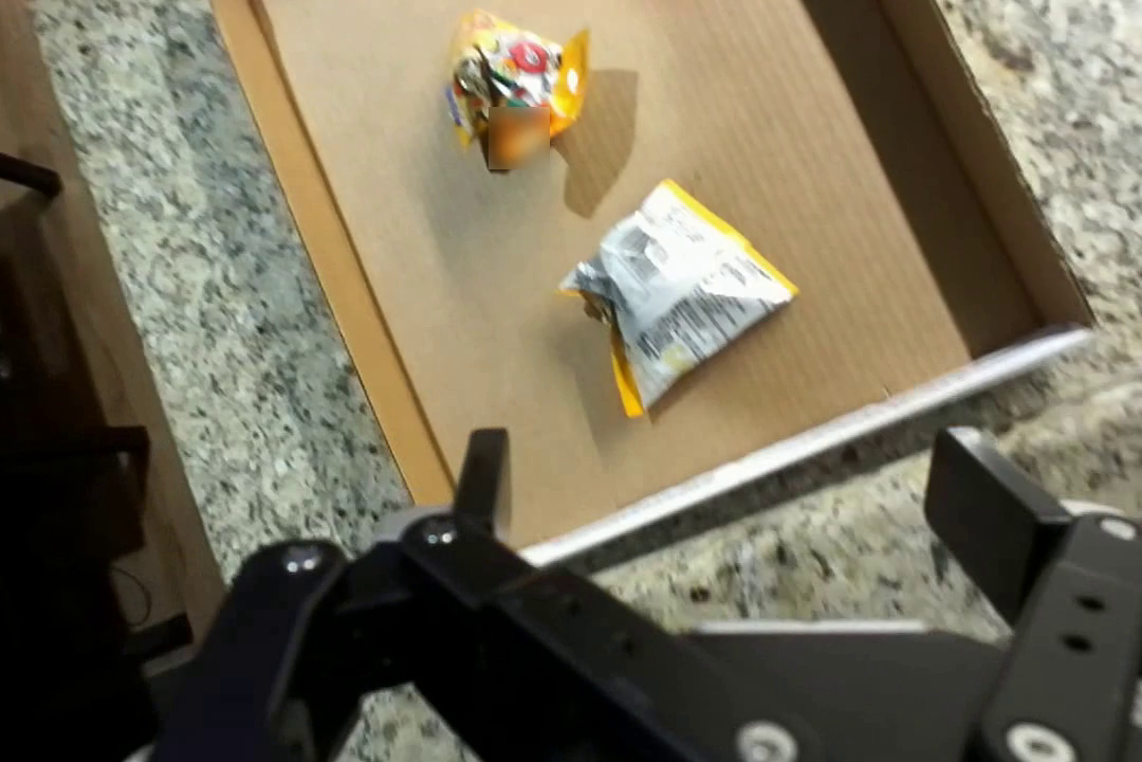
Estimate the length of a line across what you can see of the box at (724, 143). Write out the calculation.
Actual span ≈ 33.1 cm
Edges: (329, 303), (956, 50)
Span in pixels = √((956 - 329)² + (303 - 50)²) = 676 px
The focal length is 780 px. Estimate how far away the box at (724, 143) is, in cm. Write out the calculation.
Distance = focal length × actual span / span in pixels = 780 × 33.1 / 676 = 38.2 cm
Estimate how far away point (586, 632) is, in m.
0.09
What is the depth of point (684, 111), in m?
0.42
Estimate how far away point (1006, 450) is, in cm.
27.8
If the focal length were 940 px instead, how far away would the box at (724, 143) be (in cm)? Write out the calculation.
Distance = focal length × actual span / span in pixels = 940 × 33.1 / 676 = 46.0 cm
